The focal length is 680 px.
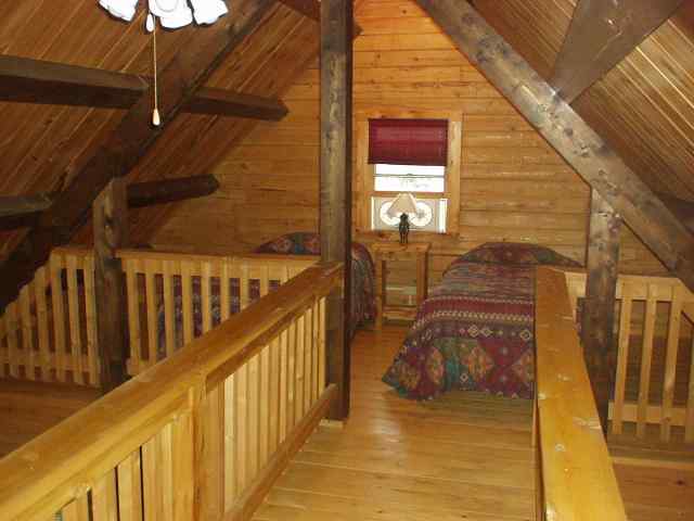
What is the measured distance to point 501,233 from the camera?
5.75 metres

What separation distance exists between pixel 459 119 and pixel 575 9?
325 cm

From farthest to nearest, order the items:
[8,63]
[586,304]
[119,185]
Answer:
1. [119,185]
2. [586,304]
3. [8,63]

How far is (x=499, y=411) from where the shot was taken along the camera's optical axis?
12.4 feet

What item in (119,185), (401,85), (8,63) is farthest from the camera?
(401,85)

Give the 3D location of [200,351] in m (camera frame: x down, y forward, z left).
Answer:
(0.26, 1.96, 0.42)

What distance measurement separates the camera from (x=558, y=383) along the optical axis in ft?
5.89

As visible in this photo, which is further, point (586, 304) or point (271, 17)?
point (271, 17)

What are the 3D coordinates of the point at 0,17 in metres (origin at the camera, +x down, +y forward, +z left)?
(-0.95, 2.67, 1.36)

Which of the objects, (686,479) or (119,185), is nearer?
(686,479)

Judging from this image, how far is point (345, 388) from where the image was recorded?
3484 mm

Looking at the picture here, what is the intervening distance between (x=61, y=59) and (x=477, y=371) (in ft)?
8.83

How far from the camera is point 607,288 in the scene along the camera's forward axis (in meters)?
3.29

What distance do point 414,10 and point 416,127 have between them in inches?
37.2

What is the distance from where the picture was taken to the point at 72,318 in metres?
4.15

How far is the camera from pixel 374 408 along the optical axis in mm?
3777

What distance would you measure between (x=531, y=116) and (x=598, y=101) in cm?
64

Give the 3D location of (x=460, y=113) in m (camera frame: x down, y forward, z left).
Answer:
(-1.23, 5.67, -0.95)

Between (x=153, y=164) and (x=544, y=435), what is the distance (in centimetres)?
407

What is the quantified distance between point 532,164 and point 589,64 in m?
2.92

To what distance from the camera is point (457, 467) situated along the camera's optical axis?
3.07 m

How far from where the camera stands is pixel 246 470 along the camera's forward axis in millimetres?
2455
